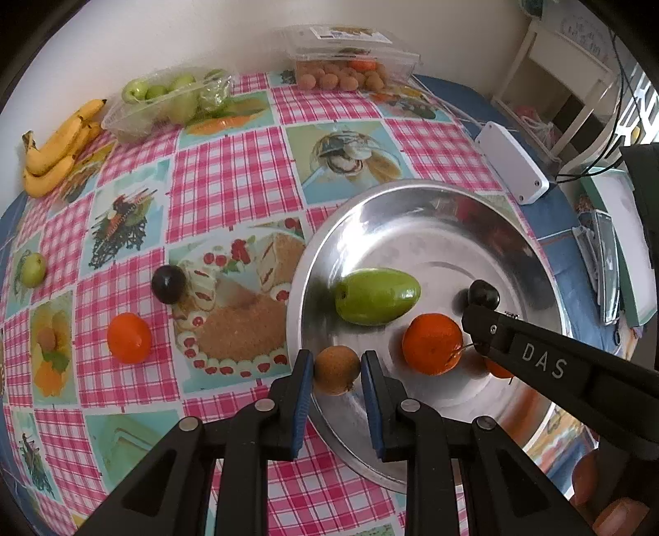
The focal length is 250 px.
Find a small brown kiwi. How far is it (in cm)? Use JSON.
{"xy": [337, 370], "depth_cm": 11.8}
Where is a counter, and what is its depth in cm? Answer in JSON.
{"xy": [230, 181], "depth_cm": 20.2}
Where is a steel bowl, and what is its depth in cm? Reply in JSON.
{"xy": [412, 206], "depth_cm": 18.9}
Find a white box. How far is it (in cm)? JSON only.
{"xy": [511, 163], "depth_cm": 22.9}
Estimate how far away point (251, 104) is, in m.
0.251
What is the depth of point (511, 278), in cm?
19.4
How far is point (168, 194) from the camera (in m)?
0.193
